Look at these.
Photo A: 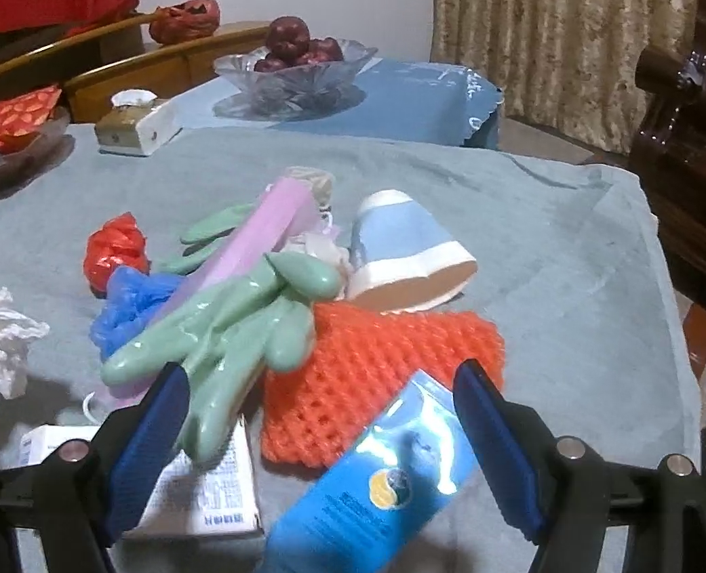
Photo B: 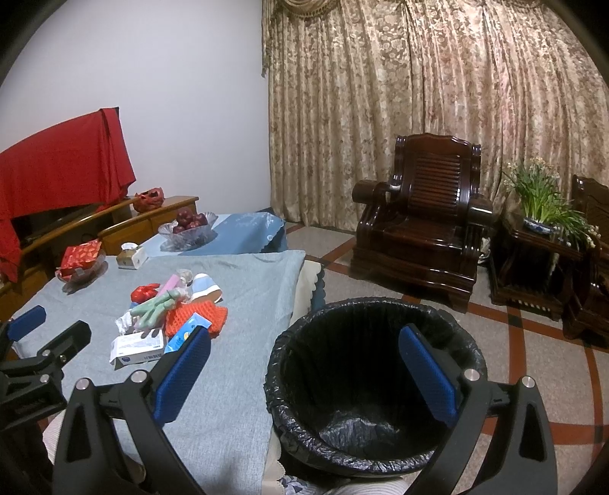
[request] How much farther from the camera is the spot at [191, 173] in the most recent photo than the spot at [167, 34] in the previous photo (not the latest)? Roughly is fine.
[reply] 81 cm
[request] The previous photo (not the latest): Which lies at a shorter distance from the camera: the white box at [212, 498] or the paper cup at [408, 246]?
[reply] the white box
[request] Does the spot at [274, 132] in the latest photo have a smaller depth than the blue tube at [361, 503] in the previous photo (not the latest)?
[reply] no
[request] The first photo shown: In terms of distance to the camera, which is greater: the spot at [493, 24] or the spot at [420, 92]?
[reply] the spot at [493, 24]
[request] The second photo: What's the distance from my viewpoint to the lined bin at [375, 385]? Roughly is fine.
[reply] roughly 46 cm
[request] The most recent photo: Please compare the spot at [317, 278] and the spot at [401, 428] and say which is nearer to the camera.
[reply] the spot at [401, 428]
